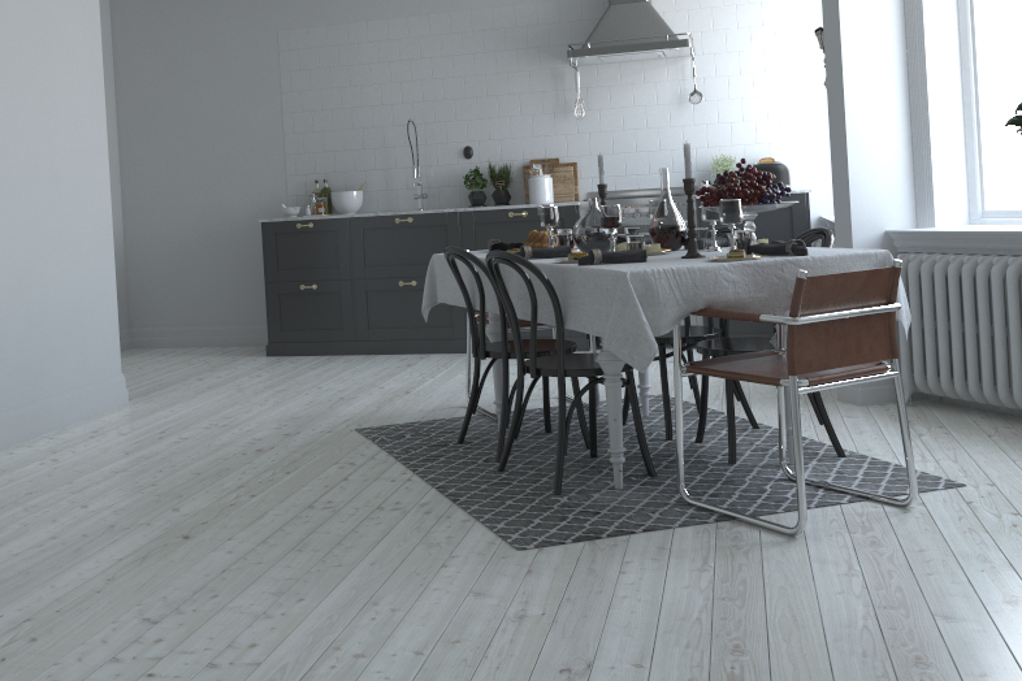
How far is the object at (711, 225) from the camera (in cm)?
465.8
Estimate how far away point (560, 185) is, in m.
8.54
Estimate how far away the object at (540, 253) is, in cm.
485.1
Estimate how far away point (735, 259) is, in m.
4.08
